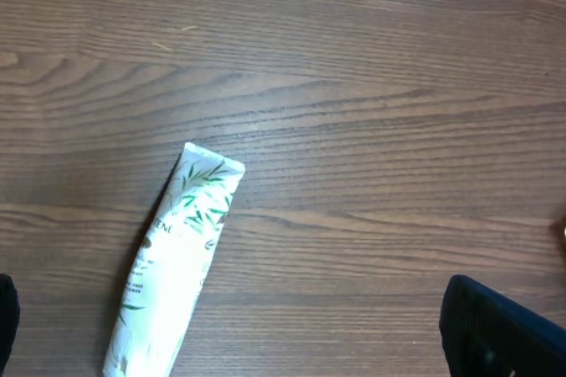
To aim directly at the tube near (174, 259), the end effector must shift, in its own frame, down.
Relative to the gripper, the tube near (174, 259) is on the left.
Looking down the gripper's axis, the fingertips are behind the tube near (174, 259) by 16 centimeters.
